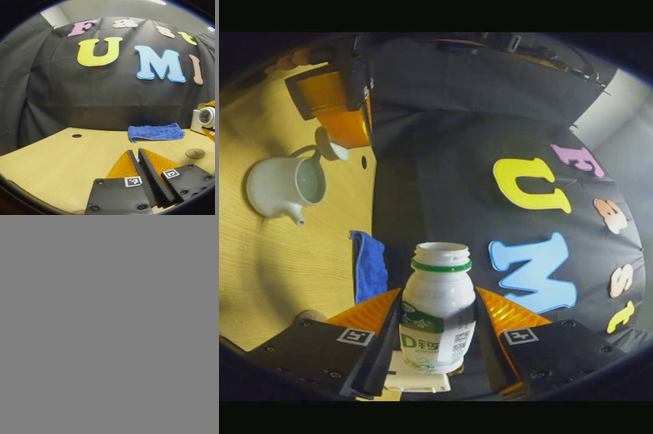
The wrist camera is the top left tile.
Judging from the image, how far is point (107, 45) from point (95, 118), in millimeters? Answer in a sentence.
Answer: The 3D distance between point (107, 45) and point (95, 118) comes to 642 mm.
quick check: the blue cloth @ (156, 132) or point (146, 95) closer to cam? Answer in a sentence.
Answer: Of the blue cloth @ (156, 132) and point (146, 95), the one in front from the camera's view is the blue cloth @ (156, 132).
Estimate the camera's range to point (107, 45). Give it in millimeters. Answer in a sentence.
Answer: The distance from the camera to point (107, 45) comes out to 592 mm.
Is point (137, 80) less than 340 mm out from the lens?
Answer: No.
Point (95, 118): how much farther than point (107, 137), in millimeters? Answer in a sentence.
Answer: Depth-wise, point (95, 118) exceeds point (107, 137) by 110 mm.
